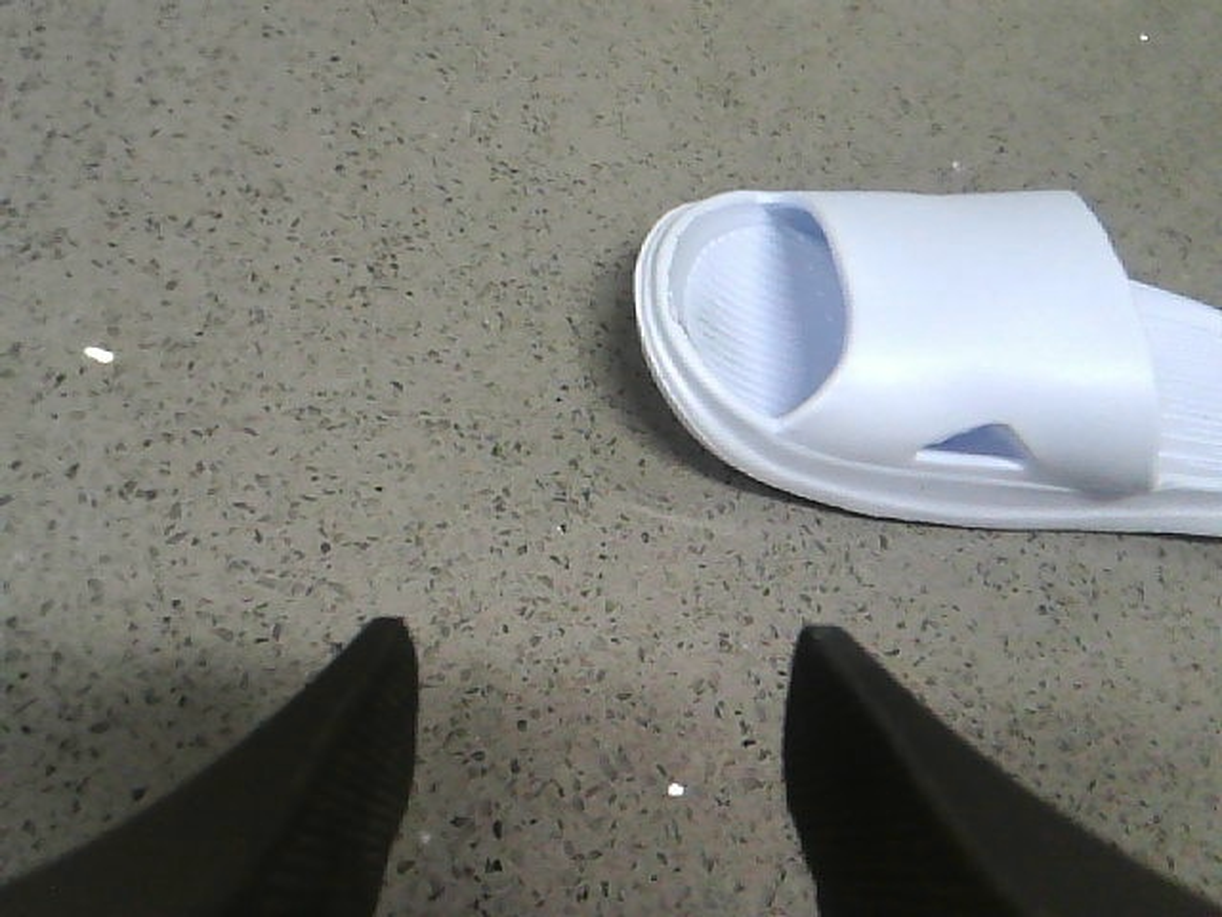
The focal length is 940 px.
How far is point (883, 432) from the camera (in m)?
0.23
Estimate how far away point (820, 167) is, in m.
0.33
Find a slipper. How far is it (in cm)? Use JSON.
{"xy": [923, 358], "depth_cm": 22.7}
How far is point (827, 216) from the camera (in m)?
0.25
